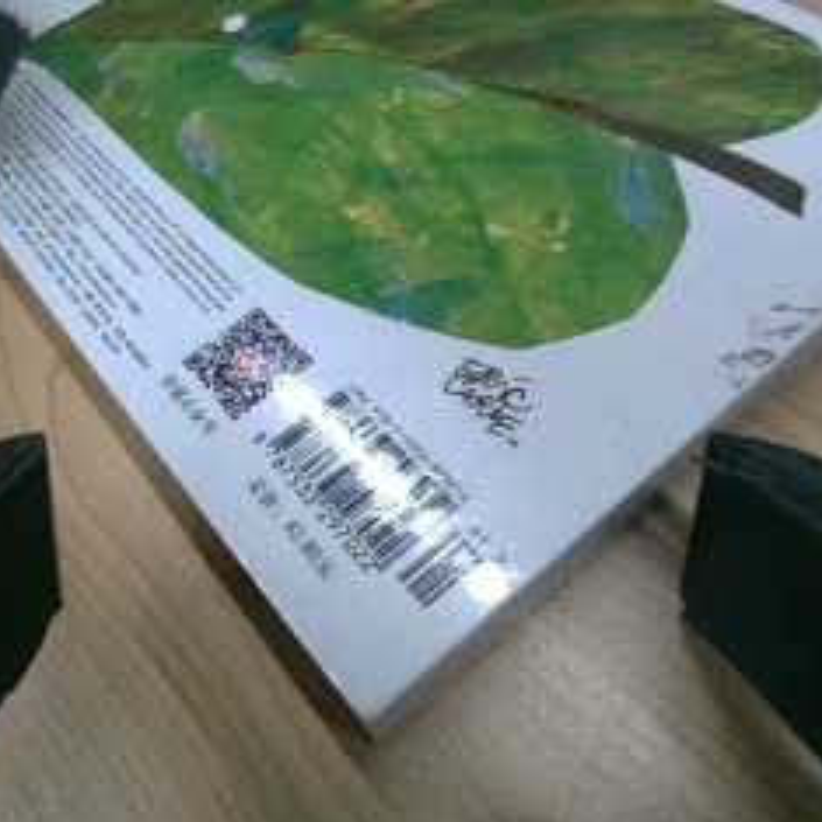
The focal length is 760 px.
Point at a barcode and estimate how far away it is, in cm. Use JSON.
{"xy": [362, 473], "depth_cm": 8.9}
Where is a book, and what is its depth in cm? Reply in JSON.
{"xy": [435, 243], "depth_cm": 10.3}
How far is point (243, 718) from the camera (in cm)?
10.1
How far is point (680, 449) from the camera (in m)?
0.085
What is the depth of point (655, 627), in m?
0.099
